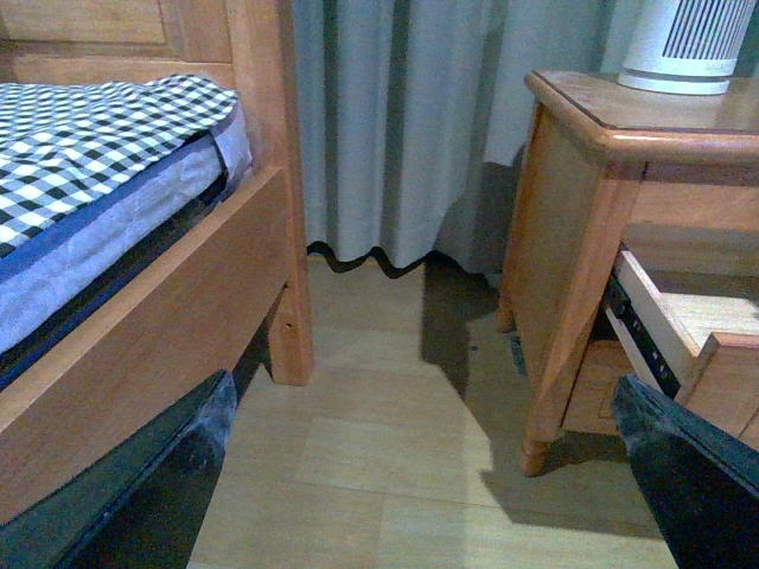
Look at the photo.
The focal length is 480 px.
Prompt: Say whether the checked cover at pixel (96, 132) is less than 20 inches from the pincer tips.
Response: yes

